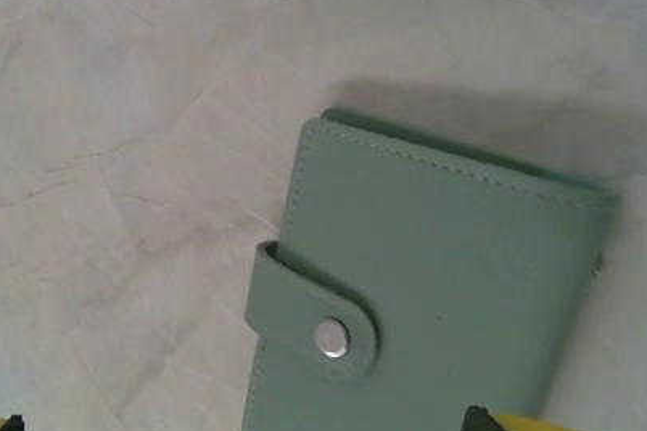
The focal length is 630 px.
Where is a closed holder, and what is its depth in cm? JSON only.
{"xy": [435, 307], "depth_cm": 14.6}
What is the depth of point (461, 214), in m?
0.139
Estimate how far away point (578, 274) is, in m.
0.128
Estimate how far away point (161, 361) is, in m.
0.229
